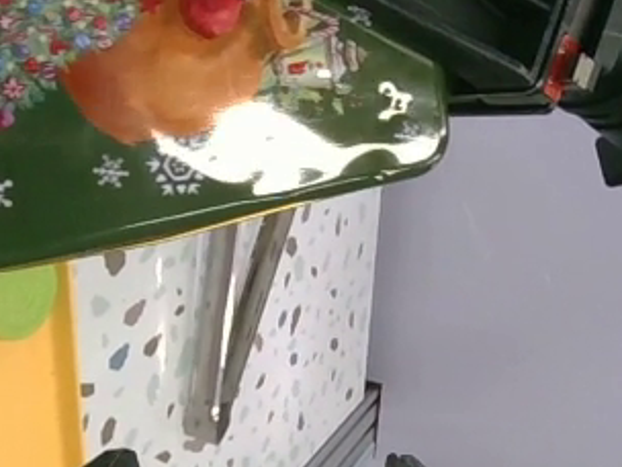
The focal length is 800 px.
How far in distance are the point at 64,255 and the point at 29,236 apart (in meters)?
0.011

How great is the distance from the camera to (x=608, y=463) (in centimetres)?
81.2

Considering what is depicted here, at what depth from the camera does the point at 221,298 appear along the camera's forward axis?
1.701 feet

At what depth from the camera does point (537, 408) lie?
830 mm

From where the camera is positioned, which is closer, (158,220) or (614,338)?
(158,220)

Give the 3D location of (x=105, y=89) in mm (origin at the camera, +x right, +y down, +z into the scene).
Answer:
(-55, -38, 219)

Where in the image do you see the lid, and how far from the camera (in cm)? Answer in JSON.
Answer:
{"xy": [127, 39], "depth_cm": 22.0}

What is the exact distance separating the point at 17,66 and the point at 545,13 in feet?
0.501

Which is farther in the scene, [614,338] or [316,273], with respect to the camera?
[614,338]

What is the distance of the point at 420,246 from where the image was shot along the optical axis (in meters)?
0.839

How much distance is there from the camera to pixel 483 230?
807mm

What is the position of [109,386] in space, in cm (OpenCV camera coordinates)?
(-11.1, 8.4, 43.3)

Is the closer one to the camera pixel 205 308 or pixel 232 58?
pixel 232 58

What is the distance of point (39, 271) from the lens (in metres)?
0.355

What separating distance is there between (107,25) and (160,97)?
0.074ft

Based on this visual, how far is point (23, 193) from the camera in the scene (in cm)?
21.6

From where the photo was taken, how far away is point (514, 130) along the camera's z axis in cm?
77.2

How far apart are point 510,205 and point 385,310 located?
178 millimetres
